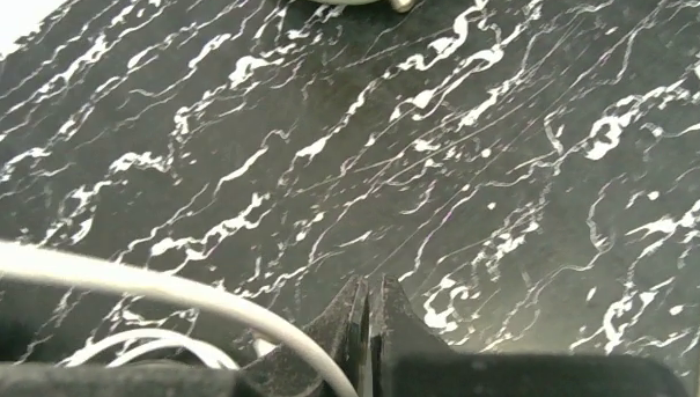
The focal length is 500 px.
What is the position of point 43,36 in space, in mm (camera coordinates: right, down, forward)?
(-351, -185, 620)

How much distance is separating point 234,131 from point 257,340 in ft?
0.667

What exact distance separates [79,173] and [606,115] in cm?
50.1

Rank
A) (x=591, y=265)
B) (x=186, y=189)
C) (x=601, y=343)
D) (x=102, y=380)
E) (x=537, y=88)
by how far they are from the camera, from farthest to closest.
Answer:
(x=186, y=189), (x=537, y=88), (x=591, y=265), (x=601, y=343), (x=102, y=380)

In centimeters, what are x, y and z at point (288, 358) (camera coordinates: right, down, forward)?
(-1.0, 2.8, 8.7)

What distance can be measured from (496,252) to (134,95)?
40.3cm

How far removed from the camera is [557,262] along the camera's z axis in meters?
0.372

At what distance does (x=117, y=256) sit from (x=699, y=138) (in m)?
0.513

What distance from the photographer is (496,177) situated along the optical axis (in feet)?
1.353

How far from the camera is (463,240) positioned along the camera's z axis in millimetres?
399

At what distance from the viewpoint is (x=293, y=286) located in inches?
16.53

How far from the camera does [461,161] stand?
0.426 meters

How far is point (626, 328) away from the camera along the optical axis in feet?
1.120

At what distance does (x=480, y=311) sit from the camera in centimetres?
37.2

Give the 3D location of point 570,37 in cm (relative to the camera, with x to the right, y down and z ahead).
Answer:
(20.3, -14.7, 44.9)

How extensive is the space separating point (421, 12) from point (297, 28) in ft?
0.419

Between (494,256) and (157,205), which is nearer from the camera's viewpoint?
(494,256)

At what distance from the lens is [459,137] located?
43.6cm

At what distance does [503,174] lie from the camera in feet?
1.352

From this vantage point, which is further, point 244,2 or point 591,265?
point 244,2

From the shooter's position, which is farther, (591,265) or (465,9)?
(465,9)

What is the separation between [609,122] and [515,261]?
14.7cm

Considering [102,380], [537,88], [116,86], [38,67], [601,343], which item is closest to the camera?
[102,380]
